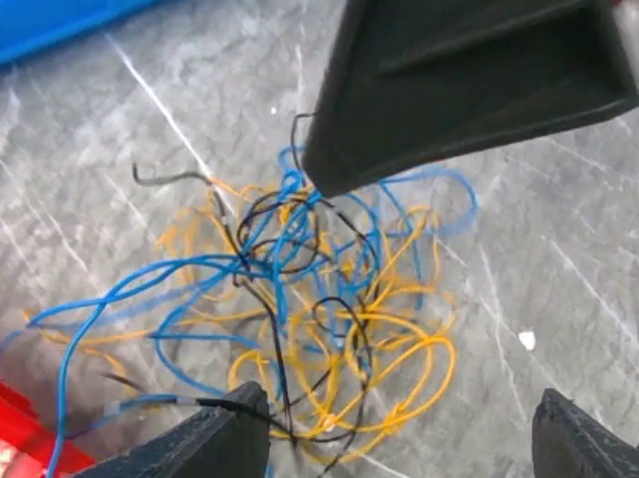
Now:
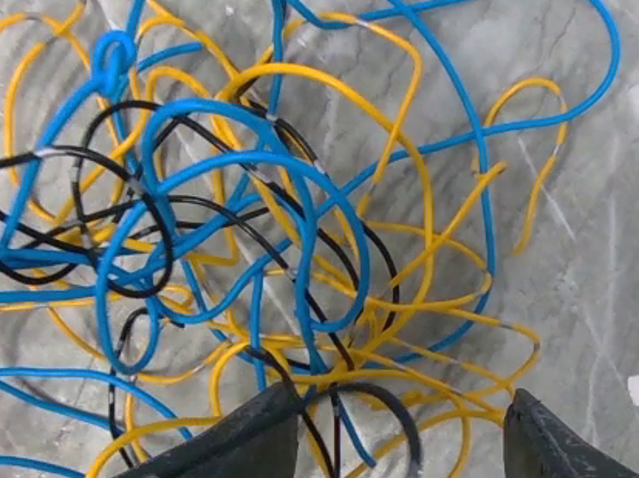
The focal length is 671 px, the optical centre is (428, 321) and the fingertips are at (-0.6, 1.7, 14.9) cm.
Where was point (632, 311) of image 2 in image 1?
[508, 298]
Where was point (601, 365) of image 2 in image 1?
[500, 329]
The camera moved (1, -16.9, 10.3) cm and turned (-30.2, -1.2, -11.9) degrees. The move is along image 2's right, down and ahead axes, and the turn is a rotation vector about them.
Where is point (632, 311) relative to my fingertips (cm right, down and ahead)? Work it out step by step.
In image 1: (508, 298)
Lens distortion: small
Corrected for the turn = (508, 298) rotated by (30.2, 1.2, 11.9) degrees = (583, -75)
Parallax in y = -75 - 311 = -386 px
Pixels from centre = -75 - 321 = -396 px
Depth = (focal length * move down - pixels from centre * move ahead) / parallax = (671 * (-16.9) - (-396) * 10.3) / (-386) = (-11339.9 - (-4078.8)) / (-386) = -7261.1 / (-386) = 18.8 cm
Right of the camera = (x - centre x) * depth / focal length = (632 - 428) * 18.8 / 671 = 5.7 cm
Down from the camera = (y - centre y) * depth / focal length = (311 - 321) * 18.8 / 671 = -0.3 cm
From the fingertips = (right, down, depth) - fingertips = (5.7, -0.3, 18.8) - (-0.6, 1.7, 14.9) = (6.3, -2.0, 3.9) cm
Would closing now pinch that exact spot? no
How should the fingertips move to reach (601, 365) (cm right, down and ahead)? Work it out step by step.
In image 1: (500, 329)
Lens distortion: small
Corrected for the turn = (500, 329) rotated by (30.2, 1.2, 11.9) degrees = (563, -36)
Parallax in y = -36 - 365 = -401 px
Pixels from centre = -36 - 321 = -357 px
Depth = (focal length * move down - pixels from centre * move ahead) / parallax = (671 * (-16.9) - (-357) * 10.3) / (-401) = (-11339.9 - (-3677.1)) / (-401) = -7662.8 / (-401) = 19.1 cm
Right of the camera = (x - centre x) * depth / focal length = (601 - 428) * 19.1 / 671 = 4.9 cm
Down from the camera = (y - centre y) * depth / focal length = (365 - 321) * 19.1 / 671 = 1.3 cm
From the fingertips = (right, down, depth) - fingertips = (4.9, 1.3, 19.1) - (-0.6, 1.7, 14.9) = (5.5, -0.4, 4.2) cm
Would closing now pinch that exact spot? no
